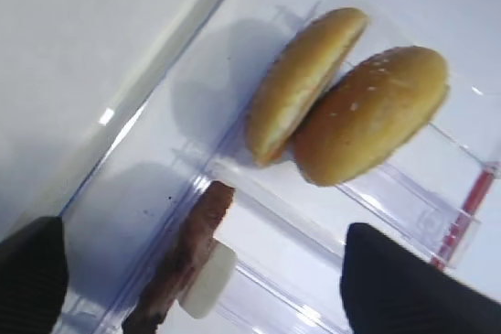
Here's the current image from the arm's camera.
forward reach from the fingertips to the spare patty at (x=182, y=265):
0.05 metres
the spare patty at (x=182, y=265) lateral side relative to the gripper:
left
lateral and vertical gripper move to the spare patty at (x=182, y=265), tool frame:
left by 0.01 metres, down by 0.05 metres
